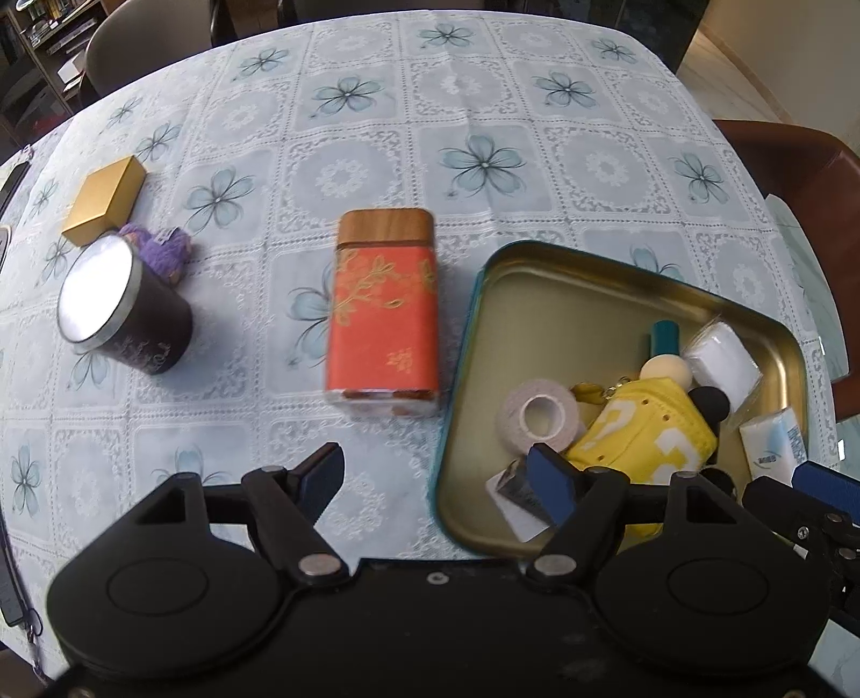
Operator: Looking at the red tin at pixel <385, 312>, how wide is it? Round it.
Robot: Roughly 6 cm.
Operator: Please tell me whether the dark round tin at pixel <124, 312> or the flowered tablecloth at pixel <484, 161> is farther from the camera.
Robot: The flowered tablecloth.
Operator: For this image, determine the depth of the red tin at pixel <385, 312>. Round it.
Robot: Roughly 21 cm.
